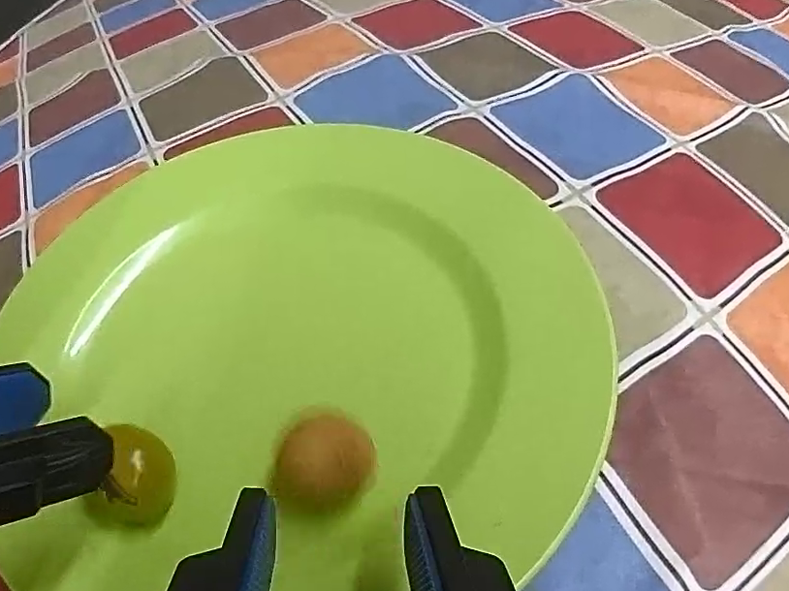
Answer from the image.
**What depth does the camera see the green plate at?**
~8.4 inches

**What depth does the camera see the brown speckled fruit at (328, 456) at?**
~6.1 inches

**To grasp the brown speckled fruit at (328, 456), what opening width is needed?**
~1.0 inches

